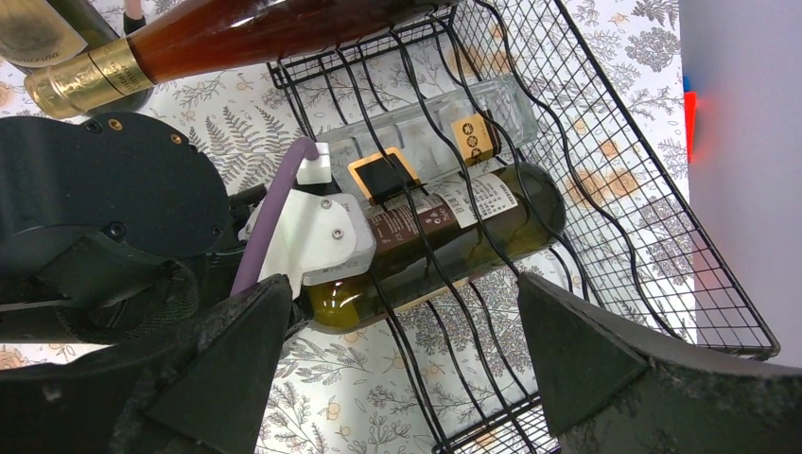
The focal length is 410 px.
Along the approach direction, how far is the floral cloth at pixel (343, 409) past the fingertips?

About 2 centimetres

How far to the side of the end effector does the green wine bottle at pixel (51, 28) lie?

24 centimetres left

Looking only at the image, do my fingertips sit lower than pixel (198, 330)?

No

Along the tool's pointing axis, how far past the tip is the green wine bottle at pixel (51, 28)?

About 20 centimetres

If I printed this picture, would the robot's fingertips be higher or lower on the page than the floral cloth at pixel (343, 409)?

Higher

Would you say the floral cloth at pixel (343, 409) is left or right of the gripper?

Left

